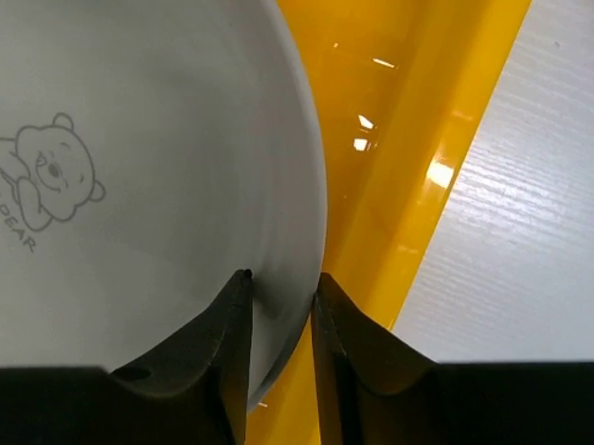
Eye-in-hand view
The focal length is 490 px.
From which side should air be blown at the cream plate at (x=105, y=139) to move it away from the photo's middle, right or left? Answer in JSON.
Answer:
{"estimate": "right"}
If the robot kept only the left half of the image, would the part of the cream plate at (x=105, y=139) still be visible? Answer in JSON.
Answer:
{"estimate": "yes"}
